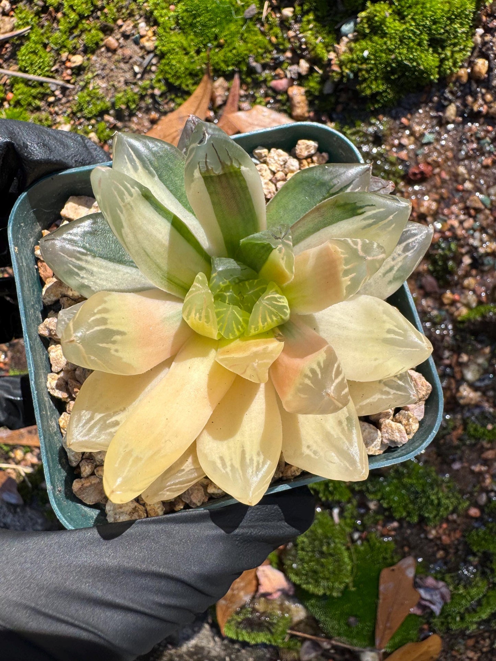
closer to camera: the variegated succulent plant seen at (233, 318) or the square nursery pot seen at (32, 310)? the variegated succulent plant
closer to camera: the succulent leaf seen at (165, 421) or the surface at (129, 101)? the succulent leaf seen at (165, 421)
closer to camera: the surface at (103, 549) or the green leaf seen at (223, 189)? the green leaf seen at (223, 189)
closer to camera: the surface at (404, 20) or the surface at (291, 163)? the surface at (291, 163)
What distance separates the square nursery pot seen at (32, 310) from the succulent leaf seen at (165, 421)? In centimeters, please. No need to be exact. Say it as you would aloud. five centimetres
how far away is the surface at (291, 163) from the green leaf seen at (223, 189)
In centimeters, please. No need to be exact. Say it as you would aloud. five centimetres
How much distance lies between the variegated succulent plant seen at (233, 318) and the surface at (129, 101), point to point? In centimeters, please. No need to be exact. Say it as you would aloud. twelve centimetres
